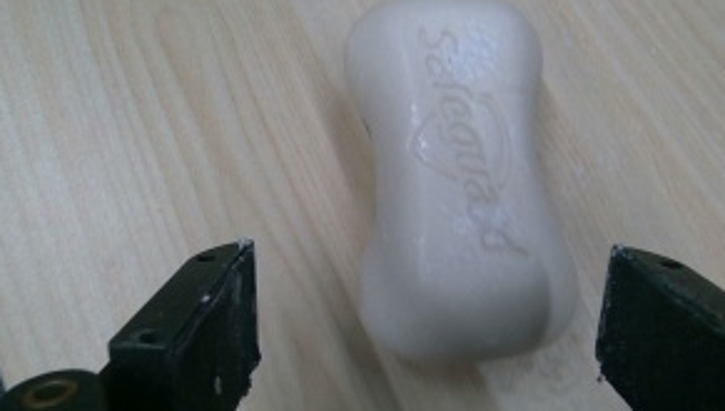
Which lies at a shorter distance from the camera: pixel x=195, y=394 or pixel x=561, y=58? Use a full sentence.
Weighing pixel x=195, y=394 against pixel x=561, y=58 for camera distance, the nearer is pixel x=195, y=394.

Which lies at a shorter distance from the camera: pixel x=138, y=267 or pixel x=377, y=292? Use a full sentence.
Weighing pixel x=138, y=267 against pixel x=377, y=292 for camera distance, the nearer is pixel x=377, y=292.

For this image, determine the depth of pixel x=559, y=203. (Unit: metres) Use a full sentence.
In camera coordinates, pixel x=559, y=203 has a depth of 0.15m.

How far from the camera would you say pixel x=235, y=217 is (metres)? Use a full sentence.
The distance between the camera and pixel x=235, y=217 comes out to 0.14m.

